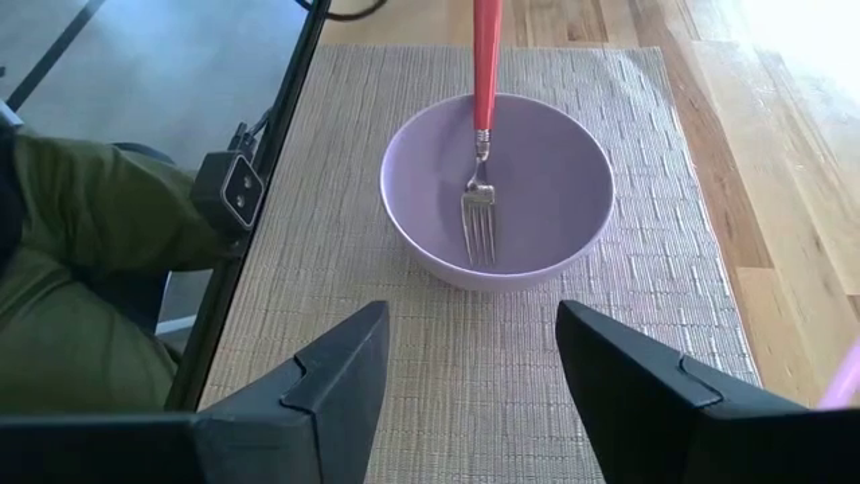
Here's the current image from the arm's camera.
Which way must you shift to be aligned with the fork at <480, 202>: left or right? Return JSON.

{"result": "right"}

